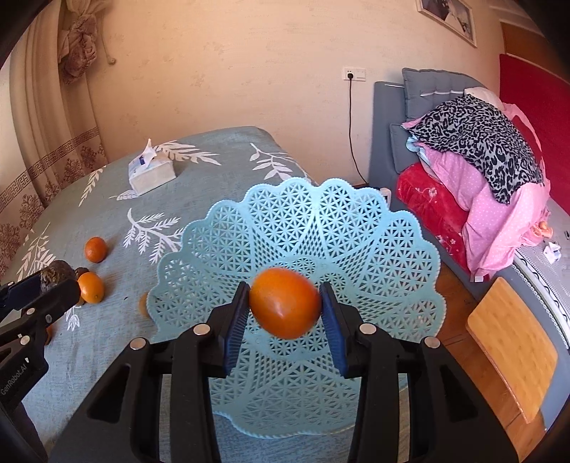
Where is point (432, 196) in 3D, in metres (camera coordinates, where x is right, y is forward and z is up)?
(0.840, 1.006, 0.211)

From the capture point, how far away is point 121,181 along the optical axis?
0.432 meters

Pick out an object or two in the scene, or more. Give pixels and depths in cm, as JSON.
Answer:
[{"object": "pale blue lattice basket", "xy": [392, 256], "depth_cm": 16.5}, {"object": "orange", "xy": [285, 303], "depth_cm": 10.0}]

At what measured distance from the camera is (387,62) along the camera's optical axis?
1.035 metres

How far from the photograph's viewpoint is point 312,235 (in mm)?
222

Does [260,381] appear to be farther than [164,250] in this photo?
No

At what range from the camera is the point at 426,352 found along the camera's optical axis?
0.057 metres

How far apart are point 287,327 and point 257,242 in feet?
0.436

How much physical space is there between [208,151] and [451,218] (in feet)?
3.745

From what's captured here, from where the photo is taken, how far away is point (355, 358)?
2.57 inches

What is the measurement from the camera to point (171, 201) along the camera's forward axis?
33.7 centimetres

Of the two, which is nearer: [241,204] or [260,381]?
[260,381]

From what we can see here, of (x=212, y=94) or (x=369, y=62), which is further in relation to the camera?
(x=369, y=62)

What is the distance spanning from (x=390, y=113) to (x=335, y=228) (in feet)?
4.622

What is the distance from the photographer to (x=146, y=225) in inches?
11.49

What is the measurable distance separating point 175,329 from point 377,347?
135 mm

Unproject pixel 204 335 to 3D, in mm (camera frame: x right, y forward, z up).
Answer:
(-29, 72, -38)

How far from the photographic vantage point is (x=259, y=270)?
214mm
